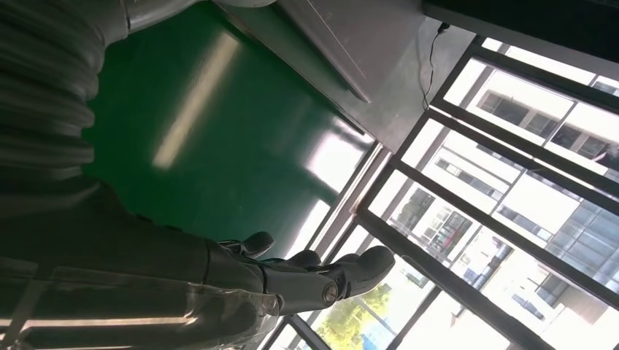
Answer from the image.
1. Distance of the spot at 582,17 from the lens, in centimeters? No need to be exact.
35 cm.
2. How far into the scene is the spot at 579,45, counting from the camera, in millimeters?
351 mm.
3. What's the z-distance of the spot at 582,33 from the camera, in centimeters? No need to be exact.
35 cm.
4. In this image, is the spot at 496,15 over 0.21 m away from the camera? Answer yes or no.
Yes.
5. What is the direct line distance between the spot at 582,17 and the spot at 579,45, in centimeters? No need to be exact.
3 cm.
